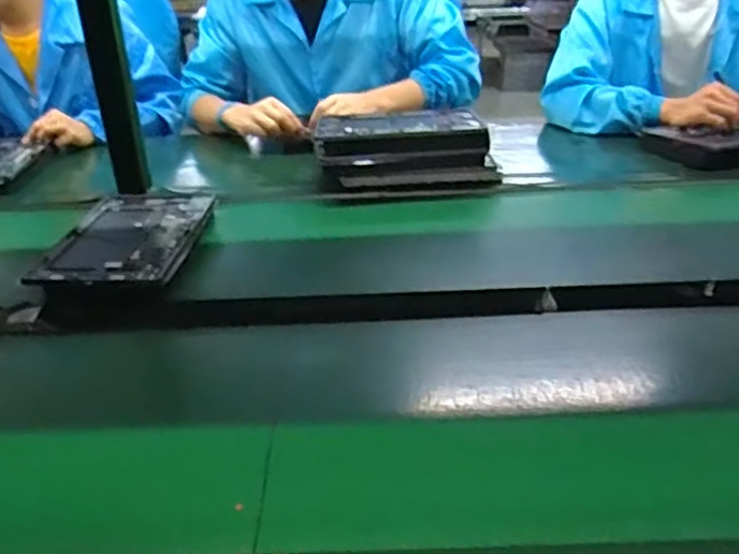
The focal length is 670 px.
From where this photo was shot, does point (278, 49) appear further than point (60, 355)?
Yes

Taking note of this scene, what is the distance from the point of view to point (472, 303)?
0.743m

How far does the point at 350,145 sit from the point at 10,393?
54.7 centimetres

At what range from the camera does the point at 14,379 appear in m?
0.713

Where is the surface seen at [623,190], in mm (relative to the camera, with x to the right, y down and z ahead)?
(373, -127, 995)

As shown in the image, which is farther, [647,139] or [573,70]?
[573,70]

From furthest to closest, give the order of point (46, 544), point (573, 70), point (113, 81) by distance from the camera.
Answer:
point (573, 70) > point (113, 81) > point (46, 544)

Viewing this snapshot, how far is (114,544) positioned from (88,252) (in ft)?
1.625

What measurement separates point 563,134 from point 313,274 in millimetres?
559

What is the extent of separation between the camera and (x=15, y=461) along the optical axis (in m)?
0.516

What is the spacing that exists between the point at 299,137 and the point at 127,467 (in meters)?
0.808

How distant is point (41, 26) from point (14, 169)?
352mm

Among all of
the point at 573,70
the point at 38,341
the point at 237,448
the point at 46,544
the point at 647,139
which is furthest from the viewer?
the point at 573,70

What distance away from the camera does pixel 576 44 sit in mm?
1338

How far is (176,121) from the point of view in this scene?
1.394m

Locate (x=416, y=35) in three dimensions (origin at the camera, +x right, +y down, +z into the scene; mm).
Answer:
(89, -463, 1292)

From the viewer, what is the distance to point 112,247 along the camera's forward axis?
0.881 metres

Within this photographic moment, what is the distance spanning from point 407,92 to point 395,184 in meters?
0.320

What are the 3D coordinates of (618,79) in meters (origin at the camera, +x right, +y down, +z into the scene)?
(0.494, -0.392, 1.346)

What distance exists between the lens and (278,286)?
1144 mm

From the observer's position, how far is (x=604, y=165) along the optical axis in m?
1.226

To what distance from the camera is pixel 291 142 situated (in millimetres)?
1241

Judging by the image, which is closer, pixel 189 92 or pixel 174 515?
pixel 174 515
